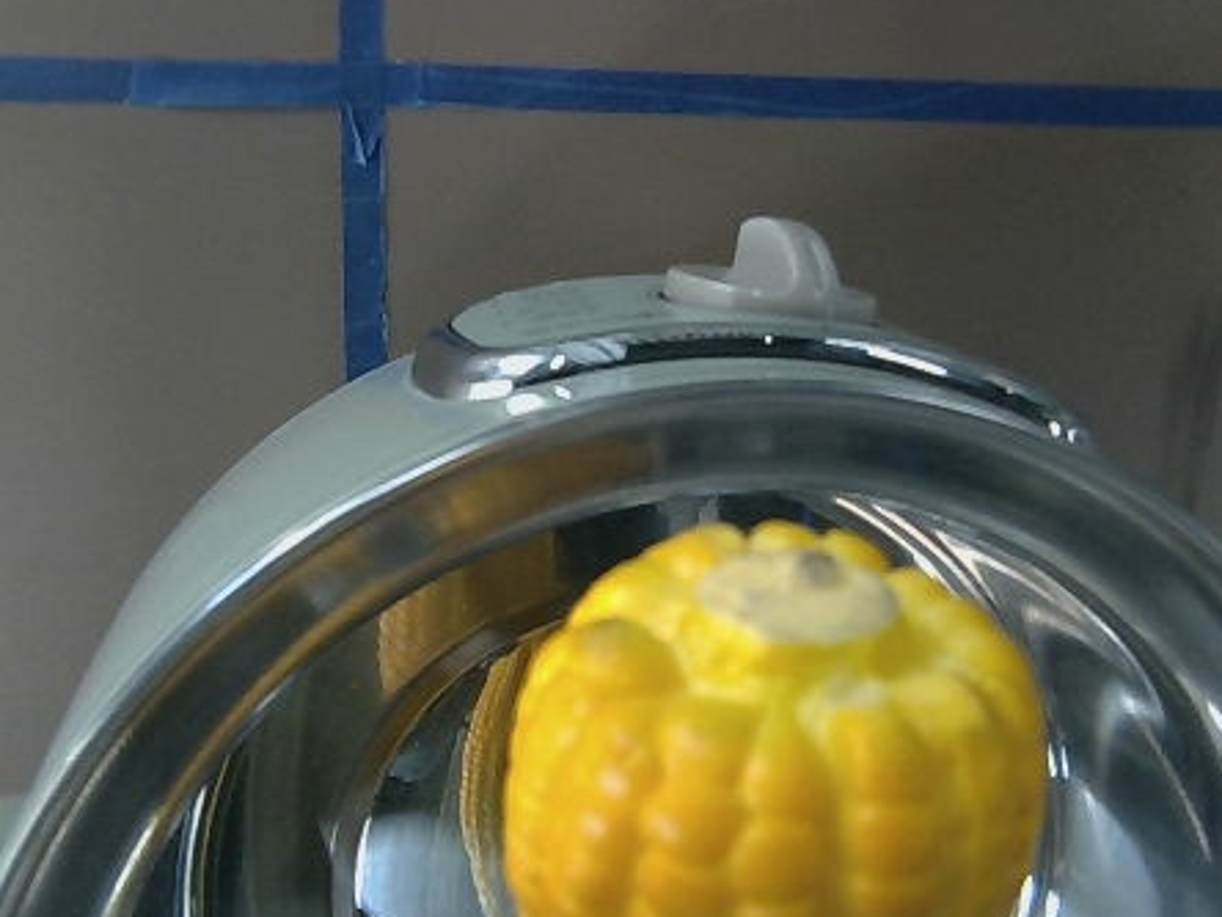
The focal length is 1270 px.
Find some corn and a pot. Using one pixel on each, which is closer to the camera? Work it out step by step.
Corn: at (772, 819), depth ~ 10.5 cm
Pot: at (260, 648), depth ~ 19.0 cm
Comparison: 10.5 < 19.0
Answer: corn
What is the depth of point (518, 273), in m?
0.31
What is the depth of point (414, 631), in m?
0.24
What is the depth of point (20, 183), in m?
0.28
